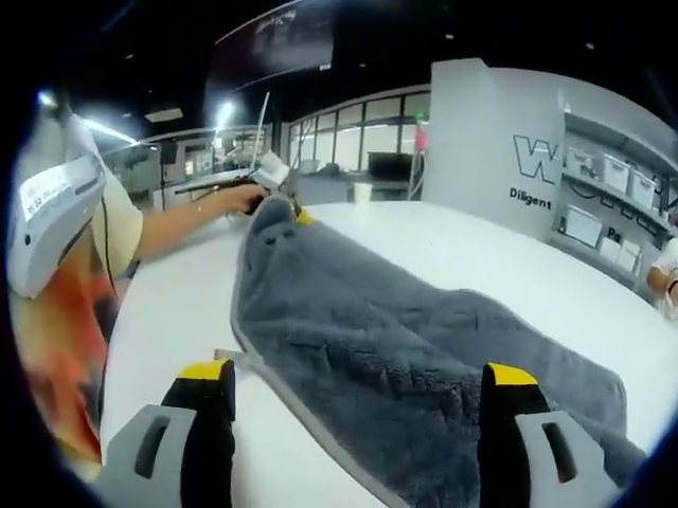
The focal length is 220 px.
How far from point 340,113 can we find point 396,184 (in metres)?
3.213

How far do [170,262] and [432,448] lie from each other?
458mm

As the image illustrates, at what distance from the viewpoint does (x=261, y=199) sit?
487mm

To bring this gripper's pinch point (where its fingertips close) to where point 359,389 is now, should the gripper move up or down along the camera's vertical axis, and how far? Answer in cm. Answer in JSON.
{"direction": "down", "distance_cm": 3.9}

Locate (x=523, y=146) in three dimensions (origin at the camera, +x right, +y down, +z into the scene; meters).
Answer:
(1.914, -1.289, 1.669)

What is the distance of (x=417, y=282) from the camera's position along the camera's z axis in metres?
0.311

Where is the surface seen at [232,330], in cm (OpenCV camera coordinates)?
(-11.9, 6.8, 19.7)

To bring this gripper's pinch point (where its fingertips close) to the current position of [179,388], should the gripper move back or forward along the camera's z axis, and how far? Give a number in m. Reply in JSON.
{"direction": "back", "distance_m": 0.064}

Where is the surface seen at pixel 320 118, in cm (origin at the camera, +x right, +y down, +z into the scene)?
(-79.5, -384.2, 500.5)

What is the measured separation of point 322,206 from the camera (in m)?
0.783

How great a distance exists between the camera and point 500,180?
202.3 cm

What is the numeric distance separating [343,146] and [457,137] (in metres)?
3.054

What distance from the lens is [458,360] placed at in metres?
0.175

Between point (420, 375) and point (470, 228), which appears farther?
point (470, 228)

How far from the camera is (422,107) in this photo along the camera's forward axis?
296.4 centimetres

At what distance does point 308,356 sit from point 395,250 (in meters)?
0.305

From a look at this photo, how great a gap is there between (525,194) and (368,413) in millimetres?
2696

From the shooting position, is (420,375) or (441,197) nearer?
(420,375)

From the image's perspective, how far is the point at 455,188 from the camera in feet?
8.139

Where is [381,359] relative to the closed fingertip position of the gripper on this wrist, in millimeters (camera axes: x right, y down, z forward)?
(15, 25, 46)

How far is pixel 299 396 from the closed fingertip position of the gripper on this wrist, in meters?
0.064

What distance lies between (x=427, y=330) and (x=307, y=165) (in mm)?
3838

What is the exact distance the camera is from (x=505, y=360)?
0.552 feet

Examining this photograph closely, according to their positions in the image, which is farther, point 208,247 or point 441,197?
point 441,197

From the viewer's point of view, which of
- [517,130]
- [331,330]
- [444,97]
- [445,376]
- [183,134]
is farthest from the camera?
[183,134]

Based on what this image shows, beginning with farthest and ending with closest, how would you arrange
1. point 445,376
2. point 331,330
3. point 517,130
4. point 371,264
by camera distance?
point 517,130 → point 371,264 → point 331,330 → point 445,376

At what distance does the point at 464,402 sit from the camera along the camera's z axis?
130 mm
